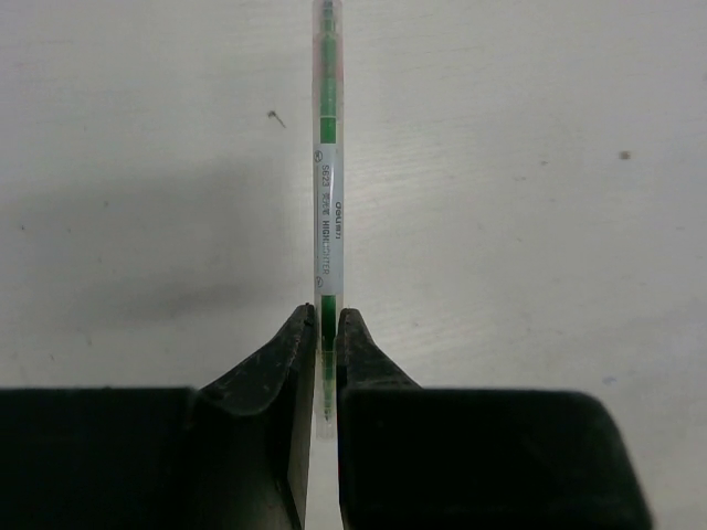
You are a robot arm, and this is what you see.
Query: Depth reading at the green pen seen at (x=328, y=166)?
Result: 12.4 centimeters.
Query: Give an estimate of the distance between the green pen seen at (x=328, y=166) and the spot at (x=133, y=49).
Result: 13.2 centimeters.
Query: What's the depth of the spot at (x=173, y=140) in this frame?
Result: 20.1 centimeters.
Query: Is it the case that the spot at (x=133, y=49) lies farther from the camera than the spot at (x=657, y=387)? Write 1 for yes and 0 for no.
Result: 0
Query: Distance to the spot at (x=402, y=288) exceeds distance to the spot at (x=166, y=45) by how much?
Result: 4.2 centimeters.
